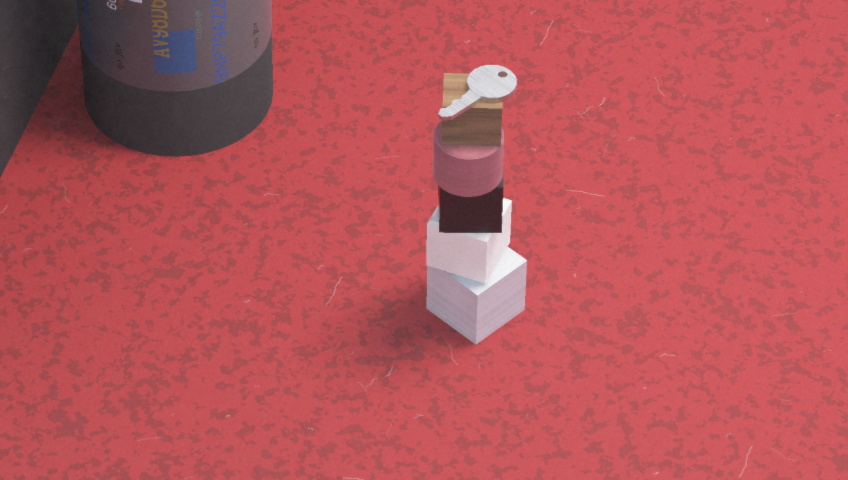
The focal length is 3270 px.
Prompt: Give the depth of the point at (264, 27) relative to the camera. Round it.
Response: Around 1.5m.

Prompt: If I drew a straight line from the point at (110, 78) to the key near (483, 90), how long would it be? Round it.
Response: Around 0.2m.

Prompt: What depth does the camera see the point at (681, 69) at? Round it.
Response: Around 1.5m.

